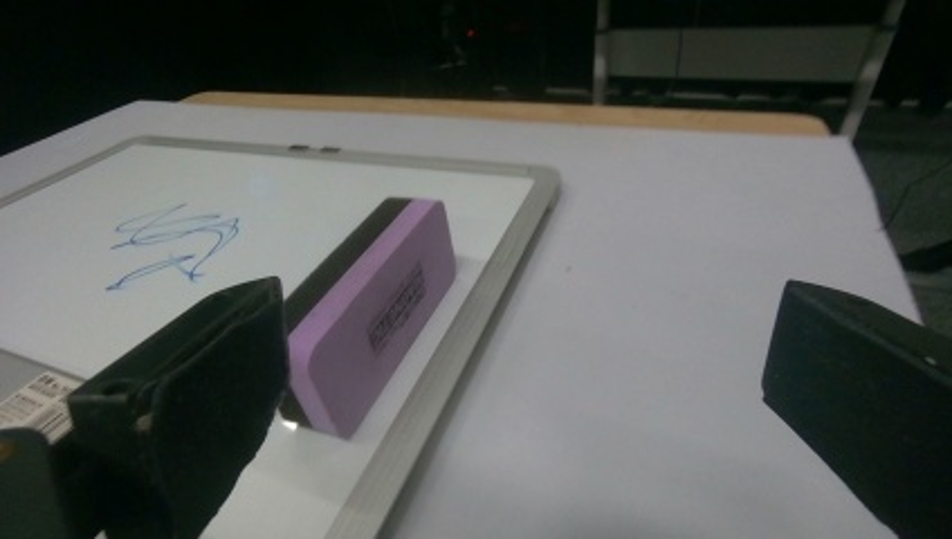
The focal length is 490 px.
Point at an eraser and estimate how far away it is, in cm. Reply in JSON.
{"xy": [362, 306], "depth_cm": 19.0}
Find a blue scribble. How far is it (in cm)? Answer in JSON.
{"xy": [153, 230], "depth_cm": 34.6}
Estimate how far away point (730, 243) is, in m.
0.28
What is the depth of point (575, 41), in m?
1.86
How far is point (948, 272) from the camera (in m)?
1.10
